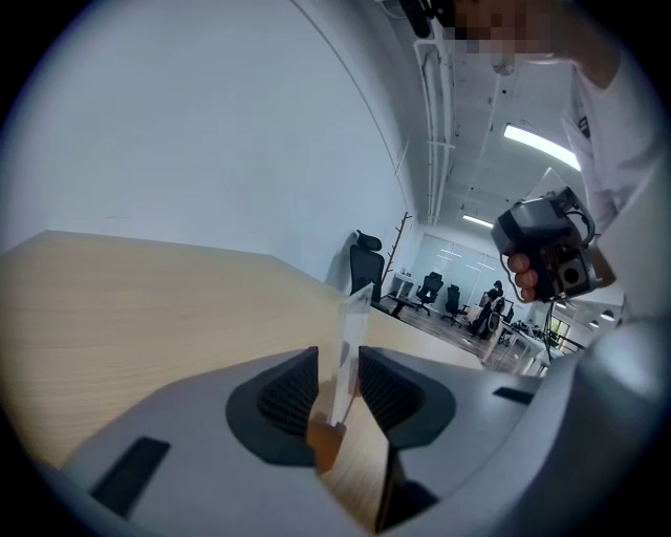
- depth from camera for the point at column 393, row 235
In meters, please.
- 2.771 meters
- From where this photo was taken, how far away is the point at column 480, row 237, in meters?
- 3.871 meters
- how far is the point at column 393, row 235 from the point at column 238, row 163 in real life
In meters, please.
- 2.693 meters
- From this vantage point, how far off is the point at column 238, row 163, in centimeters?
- 51.9 centimeters
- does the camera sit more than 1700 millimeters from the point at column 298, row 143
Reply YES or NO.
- NO
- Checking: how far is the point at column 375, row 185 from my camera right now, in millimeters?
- 1558 millimeters
